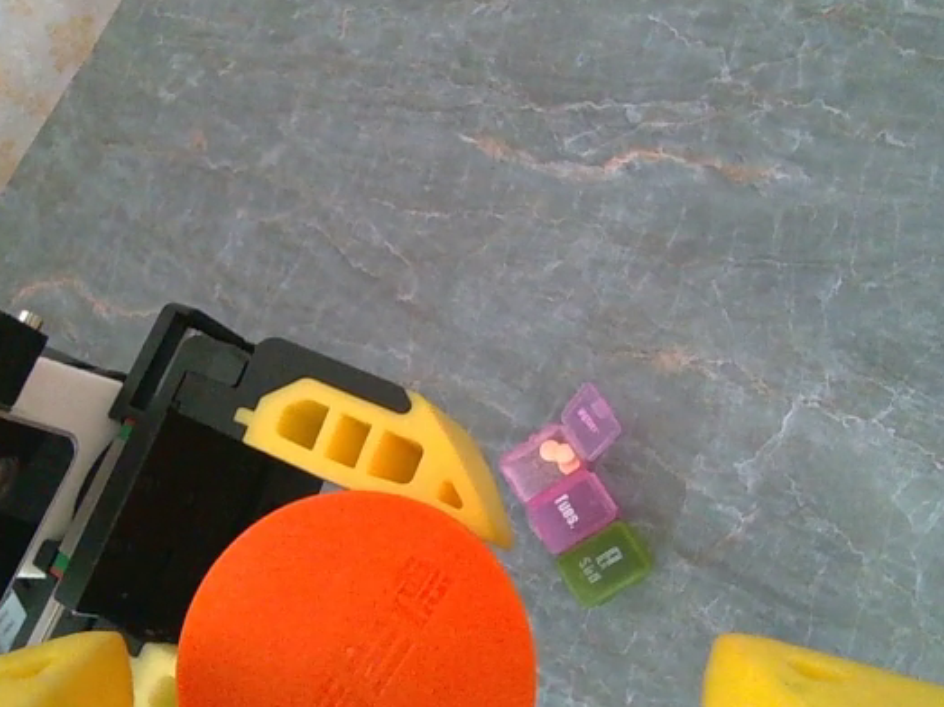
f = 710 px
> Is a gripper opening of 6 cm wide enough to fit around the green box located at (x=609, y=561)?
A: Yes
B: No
A
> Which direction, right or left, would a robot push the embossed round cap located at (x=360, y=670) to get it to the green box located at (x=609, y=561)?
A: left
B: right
B
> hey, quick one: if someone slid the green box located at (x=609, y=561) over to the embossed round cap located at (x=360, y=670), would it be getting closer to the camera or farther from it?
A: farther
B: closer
B
